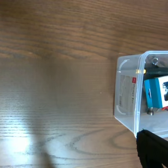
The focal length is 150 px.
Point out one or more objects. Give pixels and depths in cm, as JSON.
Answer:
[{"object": "container", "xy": [129, 94], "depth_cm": 34.9}]

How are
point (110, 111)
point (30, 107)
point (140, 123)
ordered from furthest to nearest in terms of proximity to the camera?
point (140, 123), point (110, 111), point (30, 107)

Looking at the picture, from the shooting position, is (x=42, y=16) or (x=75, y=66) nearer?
(x=42, y=16)

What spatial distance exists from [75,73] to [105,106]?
0.402 feet

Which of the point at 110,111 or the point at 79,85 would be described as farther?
the point at 110,111

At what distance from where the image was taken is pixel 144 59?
0.306 metres

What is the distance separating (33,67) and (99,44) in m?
0.164

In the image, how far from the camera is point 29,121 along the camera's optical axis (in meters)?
0.331

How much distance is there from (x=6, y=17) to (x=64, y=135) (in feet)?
0.966

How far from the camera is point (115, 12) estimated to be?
0.372 meters

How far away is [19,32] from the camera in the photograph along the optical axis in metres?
0.295

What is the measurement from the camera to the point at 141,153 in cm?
8.6

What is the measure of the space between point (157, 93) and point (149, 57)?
3.83 inches

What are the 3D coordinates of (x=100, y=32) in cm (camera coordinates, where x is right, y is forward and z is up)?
(3.6, 36.4, 12.2)

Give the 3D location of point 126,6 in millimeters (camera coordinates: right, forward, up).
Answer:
(101, 381, 187)

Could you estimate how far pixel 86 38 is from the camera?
1.160 feet

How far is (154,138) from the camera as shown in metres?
0.081

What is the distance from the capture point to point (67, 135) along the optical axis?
14.70 inches
